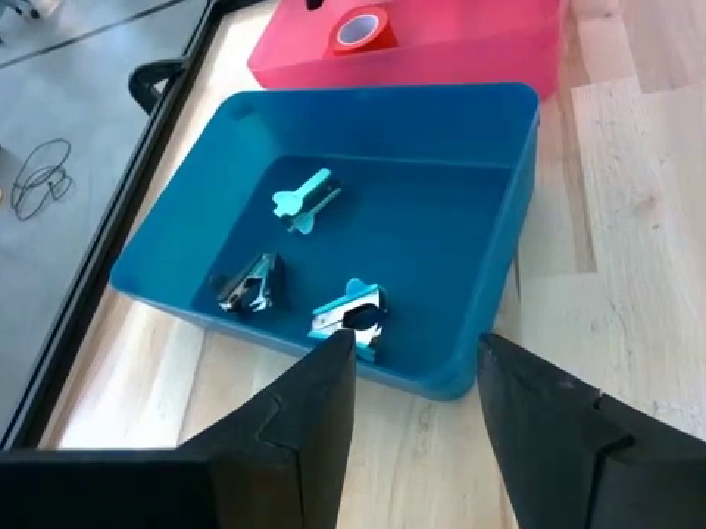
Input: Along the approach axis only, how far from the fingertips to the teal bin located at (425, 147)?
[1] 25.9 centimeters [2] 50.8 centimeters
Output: 1
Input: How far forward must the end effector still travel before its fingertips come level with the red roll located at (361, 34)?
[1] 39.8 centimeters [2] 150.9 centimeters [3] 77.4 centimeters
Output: 1
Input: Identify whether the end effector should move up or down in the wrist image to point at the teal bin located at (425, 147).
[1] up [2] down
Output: 1
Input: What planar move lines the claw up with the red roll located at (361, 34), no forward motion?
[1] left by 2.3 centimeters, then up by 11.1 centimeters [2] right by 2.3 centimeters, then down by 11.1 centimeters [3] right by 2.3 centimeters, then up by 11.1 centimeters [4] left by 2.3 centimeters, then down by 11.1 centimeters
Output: 1
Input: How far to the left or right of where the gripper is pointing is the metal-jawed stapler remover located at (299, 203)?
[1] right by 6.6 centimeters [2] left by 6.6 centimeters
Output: 2
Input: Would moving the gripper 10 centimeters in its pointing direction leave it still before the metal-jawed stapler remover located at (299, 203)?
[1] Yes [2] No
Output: 1
